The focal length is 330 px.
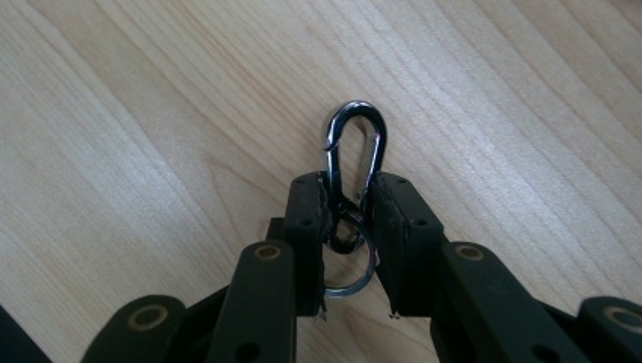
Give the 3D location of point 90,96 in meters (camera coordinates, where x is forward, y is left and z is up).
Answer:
(0.118, 0.083, 0.031)

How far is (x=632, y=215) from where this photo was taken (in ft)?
0.354

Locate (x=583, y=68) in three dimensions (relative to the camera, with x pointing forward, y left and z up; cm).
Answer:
(10.6, -8.5, 3.6)

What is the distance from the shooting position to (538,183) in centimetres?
10.9

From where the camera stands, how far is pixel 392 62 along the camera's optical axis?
0.110 meters

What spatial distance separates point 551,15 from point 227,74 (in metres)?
0.108

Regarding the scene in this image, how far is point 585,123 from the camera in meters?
0.107

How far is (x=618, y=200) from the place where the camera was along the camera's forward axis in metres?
0.108

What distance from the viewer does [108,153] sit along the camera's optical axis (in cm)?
11.9

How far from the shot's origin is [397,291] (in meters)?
0.075

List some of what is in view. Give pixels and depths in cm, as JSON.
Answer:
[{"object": "shiny silver metal carabiner clip", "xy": [355, 155], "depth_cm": 10.7}, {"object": "light wooden counter", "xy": [152, 114], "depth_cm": 11.7}]

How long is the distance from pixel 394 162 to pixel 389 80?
2.7 cm

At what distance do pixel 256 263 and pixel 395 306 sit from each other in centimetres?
3.5

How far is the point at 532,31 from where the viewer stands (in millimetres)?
106

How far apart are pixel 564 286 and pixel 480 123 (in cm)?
6.3
